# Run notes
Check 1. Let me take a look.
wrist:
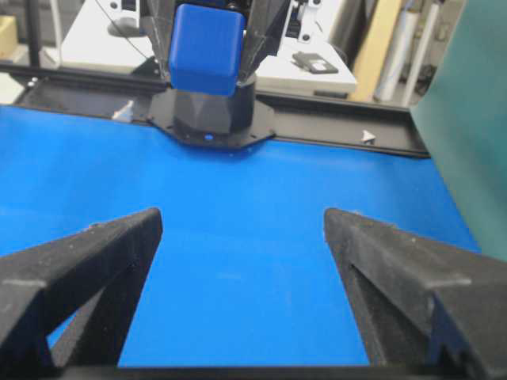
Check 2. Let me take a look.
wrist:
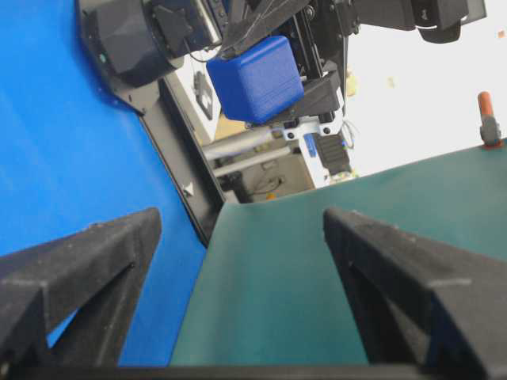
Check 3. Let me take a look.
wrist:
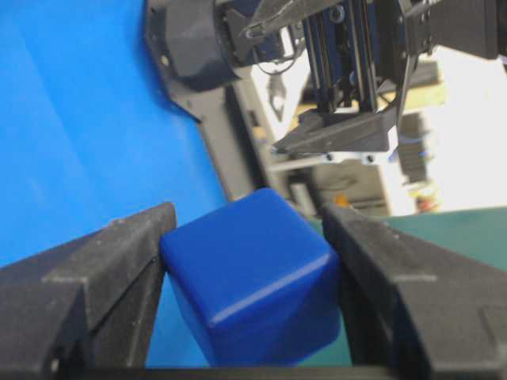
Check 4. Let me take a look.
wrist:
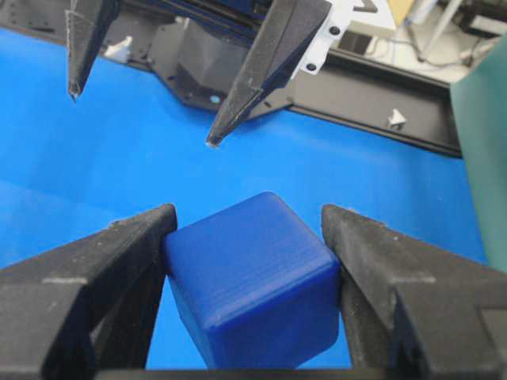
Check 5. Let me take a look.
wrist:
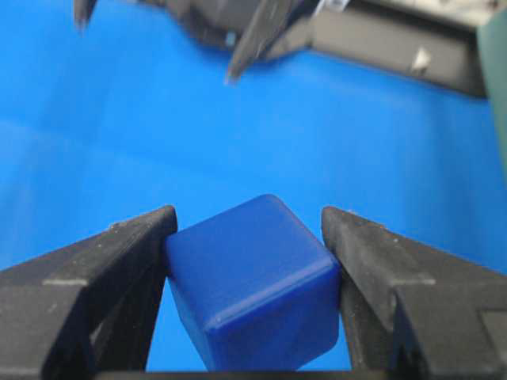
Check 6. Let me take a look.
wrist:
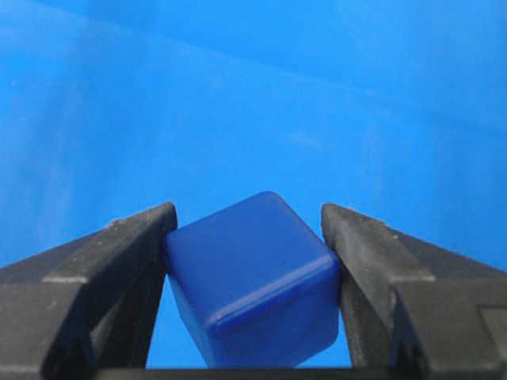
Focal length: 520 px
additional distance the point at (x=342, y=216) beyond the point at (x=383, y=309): 4.1 centimeters
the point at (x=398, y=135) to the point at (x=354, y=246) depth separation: 30.8 centimeters
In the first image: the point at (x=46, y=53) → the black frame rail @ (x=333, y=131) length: 52.1 centimeters
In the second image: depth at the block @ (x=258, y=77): 28.9 centimeters
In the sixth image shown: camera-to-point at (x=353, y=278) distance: 13.0 centimeters
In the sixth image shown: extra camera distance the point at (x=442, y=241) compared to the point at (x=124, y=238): 28.3 centimeters
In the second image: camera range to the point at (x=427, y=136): 273.4 centimeters
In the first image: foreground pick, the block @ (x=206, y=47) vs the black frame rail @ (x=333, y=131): the block
